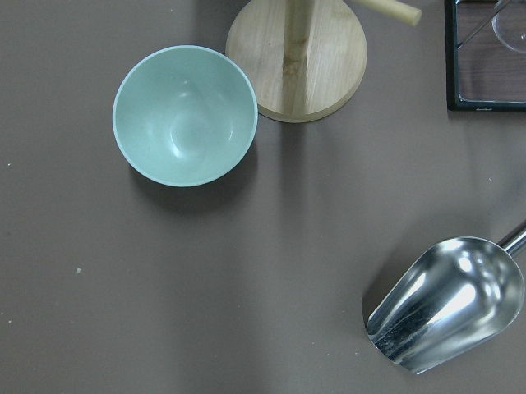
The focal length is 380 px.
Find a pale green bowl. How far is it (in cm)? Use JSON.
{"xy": [185, 114], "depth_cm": 40.0}
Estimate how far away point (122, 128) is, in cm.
35.7
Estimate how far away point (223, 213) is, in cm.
39.9
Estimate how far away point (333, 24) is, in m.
0.406
